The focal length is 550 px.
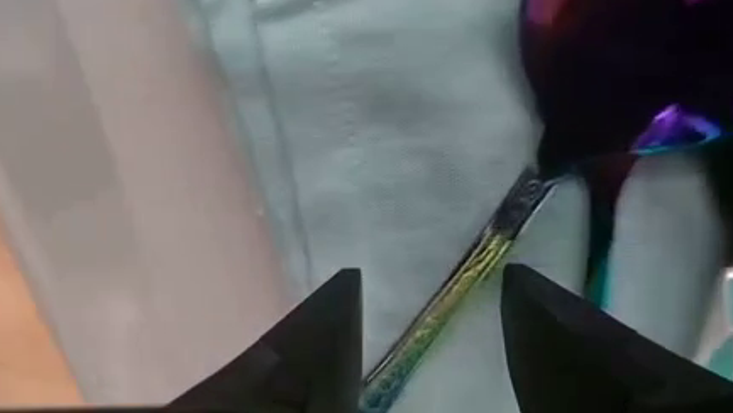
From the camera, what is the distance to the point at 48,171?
148 mm

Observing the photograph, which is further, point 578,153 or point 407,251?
point 407,251

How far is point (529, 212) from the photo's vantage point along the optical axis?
10.7 cm

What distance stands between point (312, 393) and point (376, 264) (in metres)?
0.063

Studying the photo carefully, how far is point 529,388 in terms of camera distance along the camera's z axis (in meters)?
0.086

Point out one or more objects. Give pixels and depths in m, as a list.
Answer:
- iridescent spoon (672,24): 0.079 m

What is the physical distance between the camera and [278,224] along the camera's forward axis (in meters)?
0.127

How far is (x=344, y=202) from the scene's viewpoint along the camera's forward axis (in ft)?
0.386

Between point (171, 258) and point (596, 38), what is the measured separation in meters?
0.116

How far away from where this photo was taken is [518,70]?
0.319 feet

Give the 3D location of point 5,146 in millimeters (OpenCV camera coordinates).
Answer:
(-98, -16, 149)

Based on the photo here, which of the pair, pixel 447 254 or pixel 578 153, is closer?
pixel 578 153

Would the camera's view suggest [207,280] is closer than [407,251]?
No

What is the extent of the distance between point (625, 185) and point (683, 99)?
20mm

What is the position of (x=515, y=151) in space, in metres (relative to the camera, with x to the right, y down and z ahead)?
(0.028, -0.011, 0.104)

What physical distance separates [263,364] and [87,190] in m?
0.104

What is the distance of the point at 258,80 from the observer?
10.6 cm

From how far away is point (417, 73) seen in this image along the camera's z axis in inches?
3.85
